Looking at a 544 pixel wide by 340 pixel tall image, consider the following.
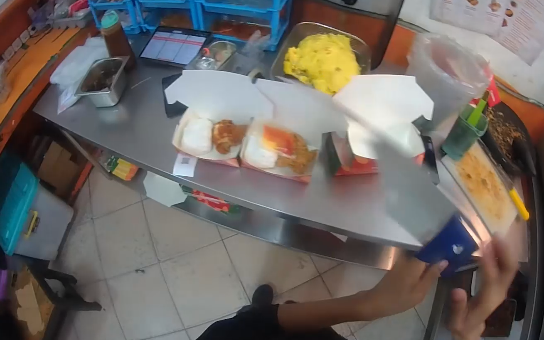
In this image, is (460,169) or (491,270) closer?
(491,270)

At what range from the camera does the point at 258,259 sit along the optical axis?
1344 millimetres

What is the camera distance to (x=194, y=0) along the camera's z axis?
0.699 meters

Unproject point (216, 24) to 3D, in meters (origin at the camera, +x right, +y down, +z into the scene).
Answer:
(-0.237, -0.581, 0.900)

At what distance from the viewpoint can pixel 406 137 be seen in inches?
23.44

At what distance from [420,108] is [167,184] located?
4.181ft

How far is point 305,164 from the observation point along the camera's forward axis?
2.011ft

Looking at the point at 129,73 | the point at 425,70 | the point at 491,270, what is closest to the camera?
the point at 491,270

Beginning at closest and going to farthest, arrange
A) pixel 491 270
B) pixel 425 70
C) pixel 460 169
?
1. pixel 491 270
2. pixel 425 70
3. pixel 460 169

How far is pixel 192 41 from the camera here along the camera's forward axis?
2.631 feet

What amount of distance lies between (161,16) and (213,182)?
0.868m

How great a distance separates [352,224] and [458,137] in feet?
1.332

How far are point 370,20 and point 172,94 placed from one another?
2.427ft

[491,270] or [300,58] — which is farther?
[300,58]

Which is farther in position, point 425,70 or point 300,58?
point 300,58

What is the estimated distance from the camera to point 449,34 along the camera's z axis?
2.235 ft

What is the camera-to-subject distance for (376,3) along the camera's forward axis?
0.709 meters

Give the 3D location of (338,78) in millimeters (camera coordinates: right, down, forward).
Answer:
(190, -262, 689)

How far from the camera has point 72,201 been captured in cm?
138.7

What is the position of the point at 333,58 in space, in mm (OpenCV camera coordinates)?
(181, -332, 699)

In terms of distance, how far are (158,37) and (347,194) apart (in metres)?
0.857

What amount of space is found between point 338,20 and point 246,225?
104.7cm

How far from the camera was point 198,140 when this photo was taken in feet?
2.103
